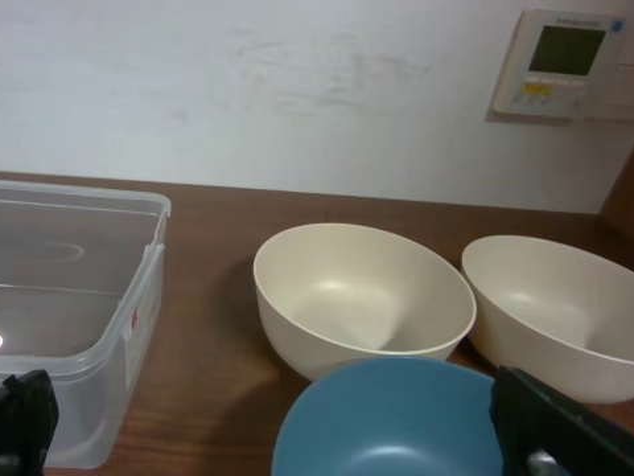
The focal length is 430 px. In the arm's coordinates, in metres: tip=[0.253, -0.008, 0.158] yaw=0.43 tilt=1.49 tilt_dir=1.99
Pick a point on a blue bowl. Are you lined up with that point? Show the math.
Blue bowl: at (399, 423)
Where the gripper would land if lowered straight down: below the picture
Offset right in the picture ≈ 0.097 m
Offset up in the picture ≈ 0.111 m
Picture right, in the arm's axes = (cos(yaw), sin(yaw)) = (cos(0.43), sin(0.43)) = (0.909, 0.417)
Picture up, in the arm's axes = (-sin(yaw), cos(yaw)) = (-0.417, 0.909)
Move = offset right × picture right + offset up × picture up = 0.097 × (0.909, 0.417) + 0.111 × (-0.417, 0.909) = (0.042, 0.141) m
New position = tip + move = (0.253, -0.008) + (0.042, 0.141) = (0.295, 0.133) m
Length of the move = √(0.042² + 0.141²) = 0.147 m
Lined up (within 0.02 m)? 0.147 ≥ 0.02, so no
